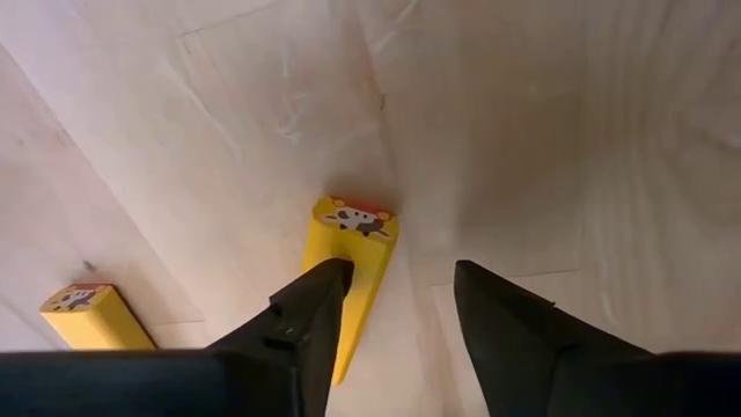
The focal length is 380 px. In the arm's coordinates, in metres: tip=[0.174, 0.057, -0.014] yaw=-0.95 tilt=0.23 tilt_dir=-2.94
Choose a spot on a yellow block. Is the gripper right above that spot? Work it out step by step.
Yellow block: at (357, 260)
Spot straight below the gripper: (408, 262)
Offset right in the picture ≈ -0.014 m
Offset up in the picture ≈ 0.008 m
Picture right, in the arm's axes = (cos(yaw), sin(yaw)) = (cos(-0.95), sin(-0.95)) = (0.582, -0.813)
Picture up, in the arm's axes = (-sin(yaw), cos(yaw)) = (0.813, 0.582)
Move = offset right · picture right + offset up · picture up = -0.014 · (0.582, -0.813) + 0.008 · (0.813, 0.582) = (-0.002, 0.016) m
Goal = tip + move = (0.174, 0.057) + (-0.002, 0.016) = (0.172, 0.073) m
Distance to move = √((-0.002)² + 0.016²) = 0.016 m
Lined up (within 0.02 m)? 0.016 < 0.02, so yes
